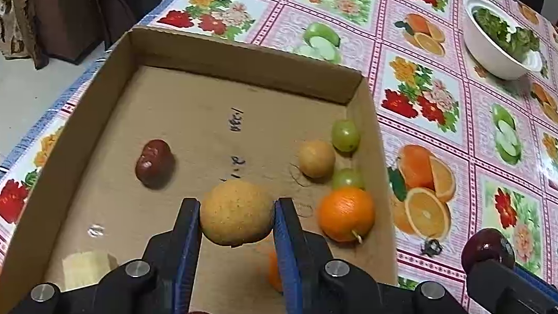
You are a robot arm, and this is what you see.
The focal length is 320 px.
Q: The red date sits toward which compass direction, east or west, if this photo was taken with the camera level and looking south?
A) west B) east
A: B)
Q: If the camera were pointing due north, would the red date be west or east of the small tan fruit at column 316, row 158?
A) west B) east
A: A)
Q: Sorting the orange at column 346, row 214 and the red date by pixel row counted from the top, smallest first, which ends up first in the list: the red date or the orange at column 346, row 214?
A) the orange B) the red date
A: B)
